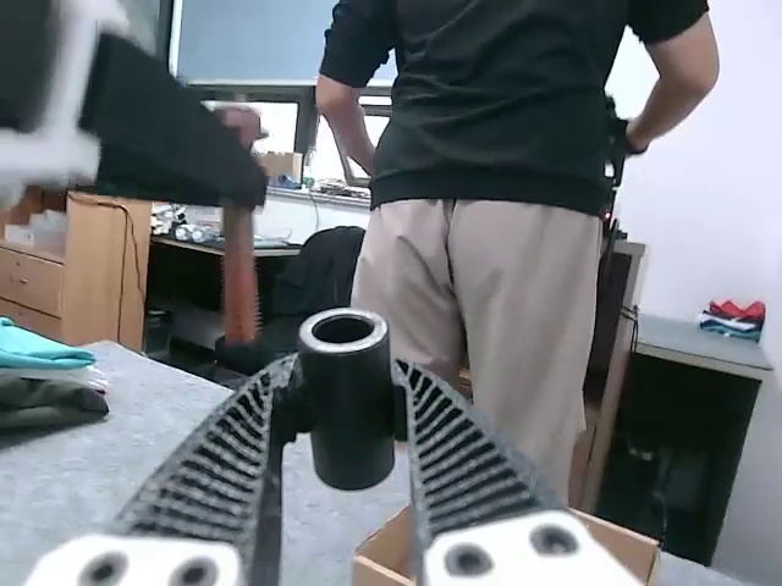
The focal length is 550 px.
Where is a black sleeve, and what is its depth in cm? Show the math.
Position in the image: (348, 412)
Edges: (301, 402), (392, 396)
Apparent size = sqrt((392 - 301)**2 + (402 - 396)**2) = 91 px
True size ~ 2.0 cm
Distance from the camera = focal length * true size / apparent size = 550 * 2.0 / 91 = 12.1 cm
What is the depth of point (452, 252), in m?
0.75
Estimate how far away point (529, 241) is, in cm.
69.9
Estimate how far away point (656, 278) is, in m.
1.74
